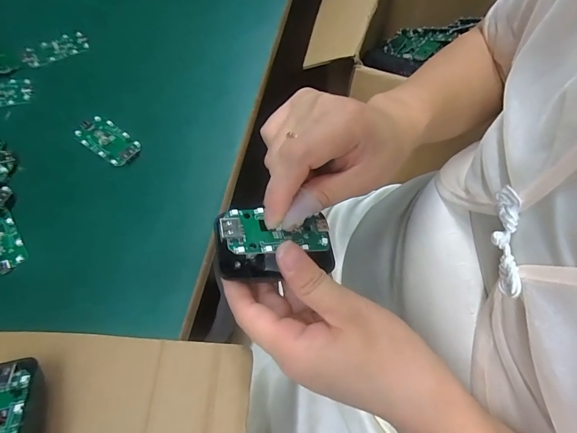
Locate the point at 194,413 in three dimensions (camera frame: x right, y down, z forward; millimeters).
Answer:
(-58, 120, 213)

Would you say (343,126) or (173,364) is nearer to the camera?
(343,126)

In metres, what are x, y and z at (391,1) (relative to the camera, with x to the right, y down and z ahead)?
(0.221, -0.461, 0.746)

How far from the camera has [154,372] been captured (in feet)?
0.730

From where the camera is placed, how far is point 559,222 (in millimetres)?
182

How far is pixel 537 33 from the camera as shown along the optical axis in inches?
8.76

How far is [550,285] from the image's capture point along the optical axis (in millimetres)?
179

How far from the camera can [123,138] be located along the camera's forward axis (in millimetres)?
309

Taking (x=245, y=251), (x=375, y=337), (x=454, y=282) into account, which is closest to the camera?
(x=375, y=337)

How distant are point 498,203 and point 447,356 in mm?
110

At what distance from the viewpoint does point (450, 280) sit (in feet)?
0.827

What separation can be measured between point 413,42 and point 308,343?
772mm

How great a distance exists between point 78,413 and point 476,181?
0.301 m

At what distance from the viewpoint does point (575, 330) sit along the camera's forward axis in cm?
16.4

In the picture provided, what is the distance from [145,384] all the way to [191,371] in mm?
29

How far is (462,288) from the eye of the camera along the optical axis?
0.247 m

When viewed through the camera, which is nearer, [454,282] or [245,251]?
[245,251]

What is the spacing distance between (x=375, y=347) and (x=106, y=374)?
0.171m

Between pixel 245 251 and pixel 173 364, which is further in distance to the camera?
pixel 173 364

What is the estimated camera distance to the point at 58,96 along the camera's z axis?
1.125ft

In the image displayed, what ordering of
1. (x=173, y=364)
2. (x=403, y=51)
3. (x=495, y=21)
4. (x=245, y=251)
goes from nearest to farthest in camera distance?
(x=245, y=251) → (x=173, y=364) → (x=495, y=21) → (x=403, y=51)

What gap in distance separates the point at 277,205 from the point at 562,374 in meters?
0.160

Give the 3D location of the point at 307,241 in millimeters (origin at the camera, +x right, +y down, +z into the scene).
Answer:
(11, 15, 206)
